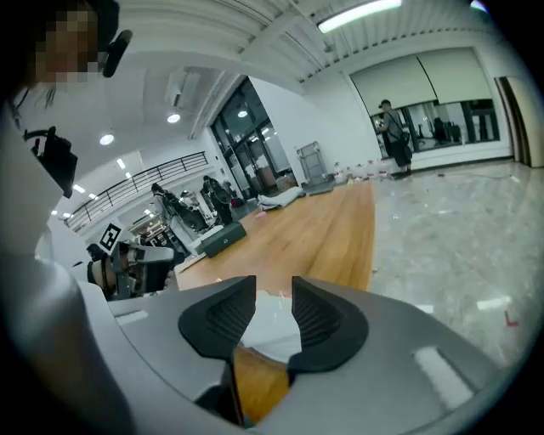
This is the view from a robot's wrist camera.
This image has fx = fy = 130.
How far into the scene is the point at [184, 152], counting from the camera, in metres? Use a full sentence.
The distance from the camera to the point at [184, 152] is 5.13 m.
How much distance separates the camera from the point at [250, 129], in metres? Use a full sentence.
The camera sees the point at [250, 129] at a depth of 4.04 m.
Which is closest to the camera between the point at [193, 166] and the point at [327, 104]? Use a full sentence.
Measured from the camera, the closer of the point at [193, 166] and the point at [327, 104] is the point at [327, 104].
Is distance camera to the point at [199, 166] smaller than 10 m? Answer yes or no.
Yes
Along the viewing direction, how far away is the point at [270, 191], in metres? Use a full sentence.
The point at [270, 191] has a depth from the camera of 4.91 m.
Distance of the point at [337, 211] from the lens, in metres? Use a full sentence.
The estimated depth of the point at [337, 211] from the camera is 0.50 m.
